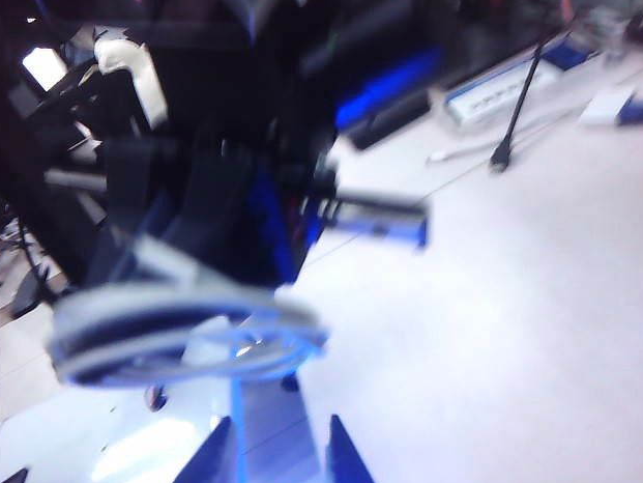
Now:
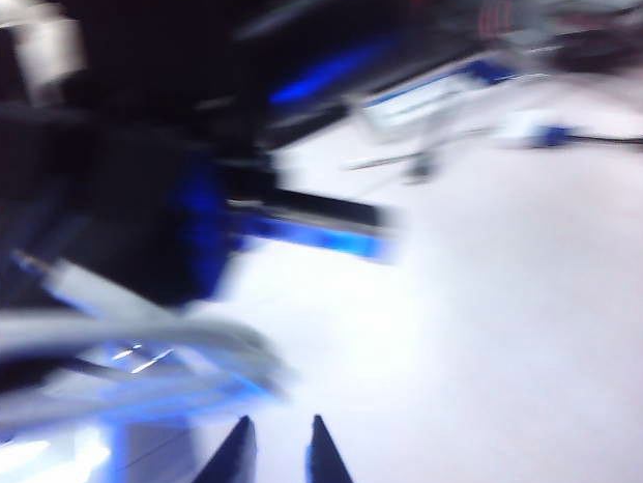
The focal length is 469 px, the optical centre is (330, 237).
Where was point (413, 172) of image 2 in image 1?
[494, 161]
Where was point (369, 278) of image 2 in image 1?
[451, 264]
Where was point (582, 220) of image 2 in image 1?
out of view
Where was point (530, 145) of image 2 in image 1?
[613, 126]
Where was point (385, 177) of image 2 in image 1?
[467, 168]
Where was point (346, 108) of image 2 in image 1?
[428, 102]
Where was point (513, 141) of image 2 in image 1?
[595, 123]
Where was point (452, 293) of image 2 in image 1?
[535, 274]
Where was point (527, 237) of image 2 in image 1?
[612, 217]
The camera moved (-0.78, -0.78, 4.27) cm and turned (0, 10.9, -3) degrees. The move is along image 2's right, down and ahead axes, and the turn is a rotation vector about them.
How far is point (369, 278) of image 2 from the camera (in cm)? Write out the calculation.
Match in image 1: (451, 264)
Lens distortion: small
Without the rotation = (451, 264) rotated by (0, -10.9, 3) degrees = (358, 267)
Parallax in x = 358 - 369 = -11 px
Pixels from centre = 358 - 330 = 28 px
Depth = (focal length * move right - pixels from centre * move ahead) / parallax = (469 * (-0.78) - 28 * 4.27) / (-11) = (-365.82 - 119.56) / (-11) = -485.38 / (-11) = 44.1 cm
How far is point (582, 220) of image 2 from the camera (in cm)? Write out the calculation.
Match in image 1: out of view, so can't triangulate
Estimated depth ≈ 42.7 cm
